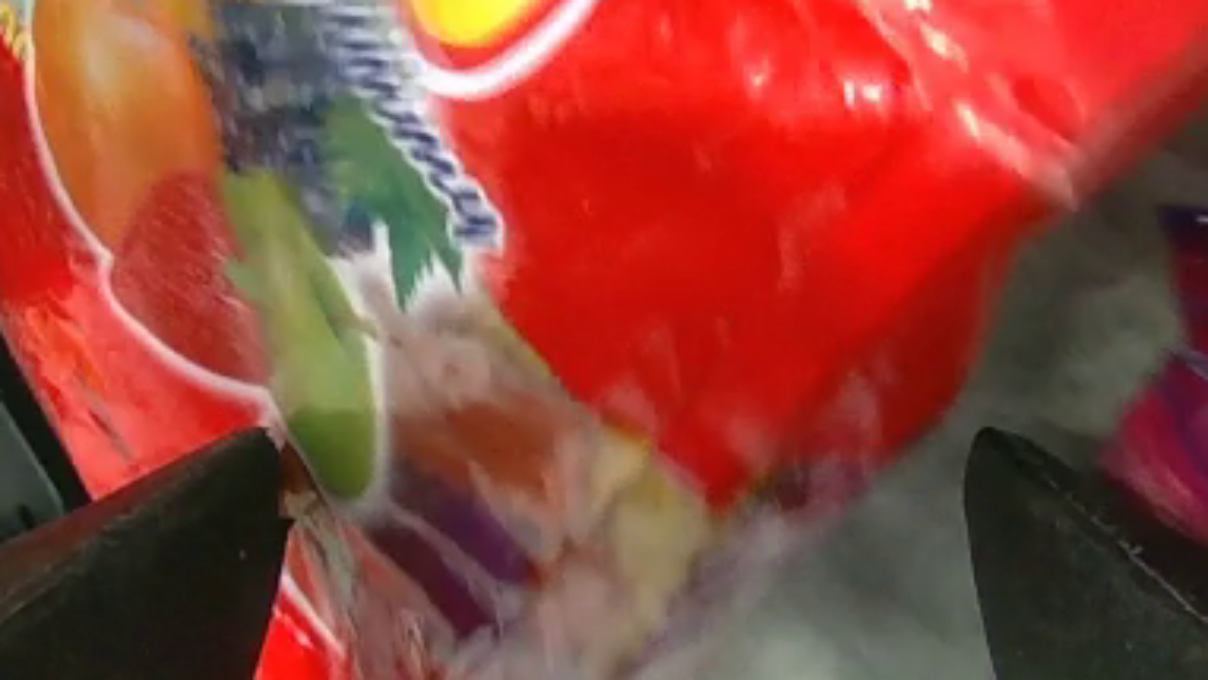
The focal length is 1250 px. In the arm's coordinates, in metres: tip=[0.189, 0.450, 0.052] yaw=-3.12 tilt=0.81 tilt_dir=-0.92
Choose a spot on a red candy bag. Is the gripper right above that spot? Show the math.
Red candy bag: at (539, 11)
Where the gripper would land: (621, 460)
Gap right in the image ≈ 0.027 m (measured parallel to the ground, though from here the point appears left of the landing spot)
Gap up in the image ≈ 0.053 m
Image right, in the arm's axes = (cos(yaw), sin(yaw)) = (cos(-3.12), sin(-3.12)) = (-1.000, -0.022)
Image up, in the arm's axes = (-sin(yaw), cos(yaw)) = (0.022, -1.000)
Move = gap right × image right + gap up × image up = 0.027 × (-1.000, -0.022) + 0.053 × (0.022, -1.000) = (-0.026, -0.054) m
Target = tip + move = (0.189, 0.450) + (-0.026, -0.054) = (0.163, 0.396) m
Length of the move = √((-0.026)² + (-0.054)²) = 0.060 m
Lined up (within 0.02 m)? 0.060 ≥ 0.02, so no
